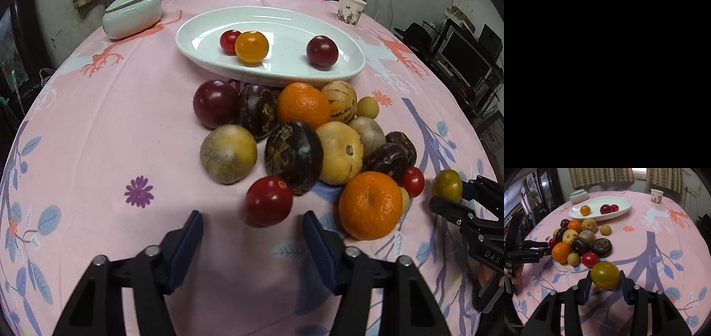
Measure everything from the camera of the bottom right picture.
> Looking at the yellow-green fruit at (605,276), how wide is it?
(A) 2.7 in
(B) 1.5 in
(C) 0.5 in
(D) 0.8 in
B
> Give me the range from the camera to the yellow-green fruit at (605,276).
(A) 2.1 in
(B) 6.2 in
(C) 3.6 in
C
